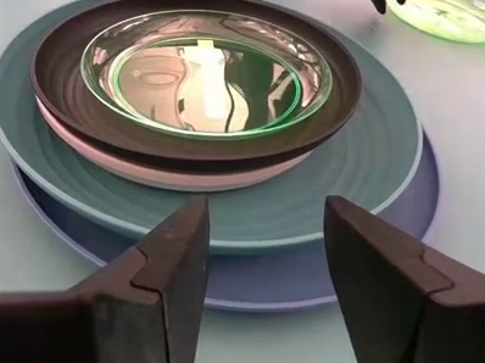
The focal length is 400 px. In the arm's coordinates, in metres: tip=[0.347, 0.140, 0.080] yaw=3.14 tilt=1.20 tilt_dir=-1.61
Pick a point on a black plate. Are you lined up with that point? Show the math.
Black plate: pixel (144, 146)
Going straight down, the gripper lands at: (233, 361)
Offset right in the picture ≈ -0.048 m
Offset up in the picture ≈ 0.076 m
Picture right, in the arm's axes = (cos(yaw), sin(yaw)) = (cos(3.14), sin(3.14)) = (-1.000, 0.002)
Picture up, in the arm's axes = (-sin(yaw), cos(yaw)) = (-0.002, -1.000)
Move = offset right × picture right + offset up × picture up = -0.048 × (-1.000, 0.002) + 0.076 × (-0.002, -1.000) = (0.048, -0.076) m
Goal = tip + move = (0.347, 0.140) + (0.048, -0.076) = (0.395, 0.064) m
Length of the move = √(0.048² + (-0.076)²) = 0.090 m
Lined up (within 0.02 m)? 0.090 ≥ 0.02, so no
